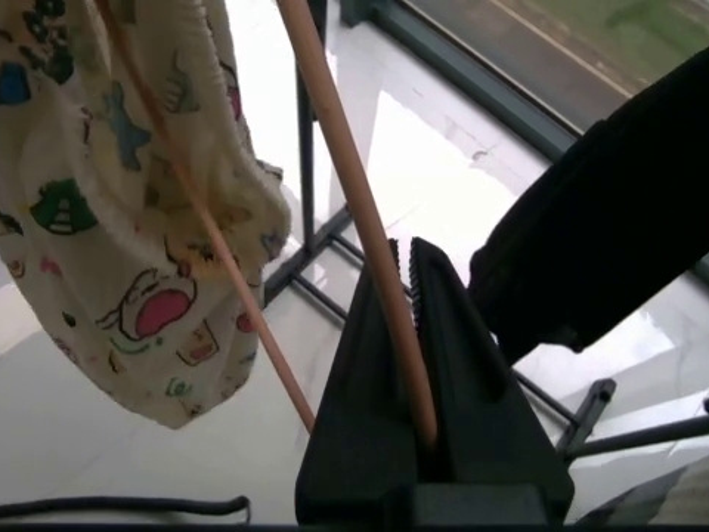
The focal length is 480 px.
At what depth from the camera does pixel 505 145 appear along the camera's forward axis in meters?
1.365

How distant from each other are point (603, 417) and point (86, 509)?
3.492ft

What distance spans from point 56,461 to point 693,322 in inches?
57.37

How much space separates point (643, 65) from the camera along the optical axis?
3.461 feet

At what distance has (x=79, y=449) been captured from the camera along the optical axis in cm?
91.2

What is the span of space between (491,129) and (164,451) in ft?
3.856

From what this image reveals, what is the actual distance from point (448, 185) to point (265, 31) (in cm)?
74.1

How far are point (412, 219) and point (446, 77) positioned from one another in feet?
1.683

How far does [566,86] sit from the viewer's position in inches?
48.48

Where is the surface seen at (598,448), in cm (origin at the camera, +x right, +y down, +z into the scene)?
(45.1, 33.6, 86.2)

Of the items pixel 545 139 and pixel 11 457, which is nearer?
pixel 11 457

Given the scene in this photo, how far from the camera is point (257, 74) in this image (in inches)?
54.15

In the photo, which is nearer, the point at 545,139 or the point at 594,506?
the point at 594,506

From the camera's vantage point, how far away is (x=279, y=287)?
43.32 inches

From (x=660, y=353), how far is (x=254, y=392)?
3.140 ft

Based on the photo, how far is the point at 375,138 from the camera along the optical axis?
1335 millimetres

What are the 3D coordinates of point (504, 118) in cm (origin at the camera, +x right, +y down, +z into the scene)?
(43.8, -42.8, 137.6)

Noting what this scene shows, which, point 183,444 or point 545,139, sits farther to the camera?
point 545,139

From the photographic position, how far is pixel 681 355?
3.701 ft

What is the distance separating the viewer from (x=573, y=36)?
1131mm

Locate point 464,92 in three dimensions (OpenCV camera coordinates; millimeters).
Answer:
(334, -524, 1430)
